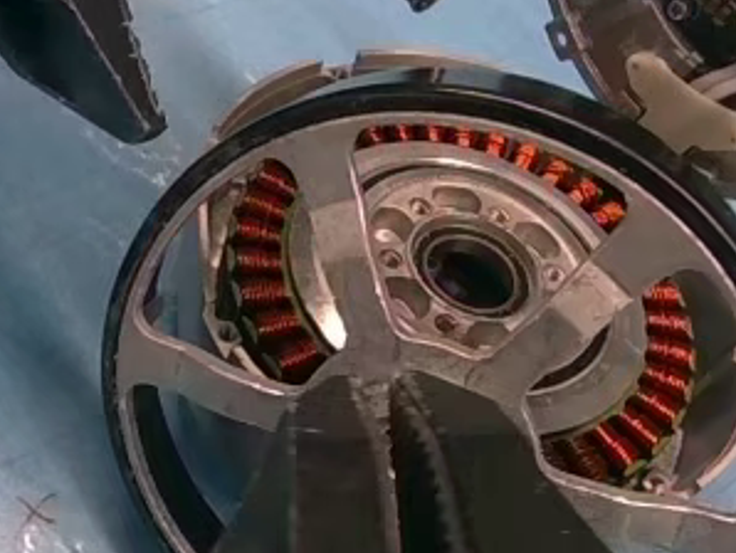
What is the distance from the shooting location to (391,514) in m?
0.076

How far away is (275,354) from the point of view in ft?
0.473

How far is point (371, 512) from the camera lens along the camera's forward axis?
75mm

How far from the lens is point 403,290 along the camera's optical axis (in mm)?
148

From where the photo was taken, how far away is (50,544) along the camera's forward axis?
0.146 meters

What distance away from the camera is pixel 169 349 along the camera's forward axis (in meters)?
0.140

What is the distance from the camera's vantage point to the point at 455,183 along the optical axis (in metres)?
0.145

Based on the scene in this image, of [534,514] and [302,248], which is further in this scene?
[302,248]

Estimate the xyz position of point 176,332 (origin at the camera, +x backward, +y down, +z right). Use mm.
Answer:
(-146, 8, -29)

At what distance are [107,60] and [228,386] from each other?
0.051 metres

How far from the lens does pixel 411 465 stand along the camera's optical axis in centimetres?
8.5

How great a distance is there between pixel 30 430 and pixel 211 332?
3.9 cm

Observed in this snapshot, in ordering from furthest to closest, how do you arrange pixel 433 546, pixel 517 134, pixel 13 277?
pixel 13 277 > pixel 517 134 > pixel 433 546

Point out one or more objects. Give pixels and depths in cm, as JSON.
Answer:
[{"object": "spoked rotor", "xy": [339, 262], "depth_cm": 12.8}]

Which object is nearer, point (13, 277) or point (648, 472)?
point (648, 472)

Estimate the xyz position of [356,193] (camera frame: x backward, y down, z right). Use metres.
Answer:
(-0.129, -0.011, -0.002)

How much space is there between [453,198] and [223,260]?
35 millimetres
